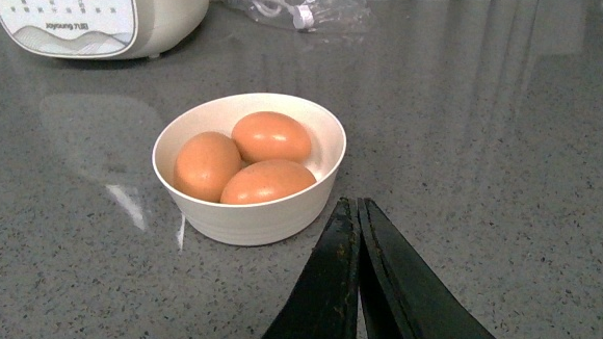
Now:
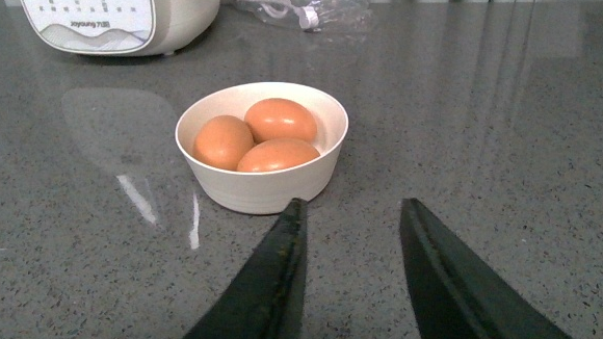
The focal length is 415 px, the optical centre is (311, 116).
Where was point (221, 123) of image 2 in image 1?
[205, 141]
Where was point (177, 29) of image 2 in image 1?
[161, 31]
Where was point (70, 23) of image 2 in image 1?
[45, 25]
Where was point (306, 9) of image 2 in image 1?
[300, 8]
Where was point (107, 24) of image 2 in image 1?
[85, 26]
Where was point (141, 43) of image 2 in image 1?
[123, 46]
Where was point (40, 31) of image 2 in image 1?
[12, 34]
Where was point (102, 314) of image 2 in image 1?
out of view
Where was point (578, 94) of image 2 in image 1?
[591, 101]
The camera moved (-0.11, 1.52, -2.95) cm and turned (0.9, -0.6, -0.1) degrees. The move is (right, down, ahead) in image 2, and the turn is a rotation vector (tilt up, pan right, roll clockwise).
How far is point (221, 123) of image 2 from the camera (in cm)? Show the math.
Match in image 1: (205, 141)
Lens distortion: small
With the camera's turn undone = (205, 141) rotated by (-0.9, 0.6, 0.1) degrees = (209, 147)
Shift in y = 147 − 123 = 24 px
Pixels from centre = 147 − 116 = 31 px
Depth = (focal length × move down − pixels from centre × move ahead) / shift = (415 × 1.52 − 31 × (-2.95)) / 24 = (630.8 − (-91.45)) / 24 = 722.25 / 24 = 30.1 cm
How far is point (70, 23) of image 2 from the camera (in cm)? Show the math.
Match in image 1: (45, 25)
Lens distortion: small
With the camera's turn undone = (45, 25) rotated by (-0.9, 0.6, 0.1) degrees = (52, 32)
Shift in x = 52 − 70 = -18 px
Pixels from centre = 52 − 311 = -259 px
Depth = (focal length × move right − pixels from centre × move ahead) / shift = (415 × (-0.11) − (-259) × (-2.95)) / (-18) = (-45.65 − 764.05) / (-18) = -809.7 / (-18) = 45.0 cm
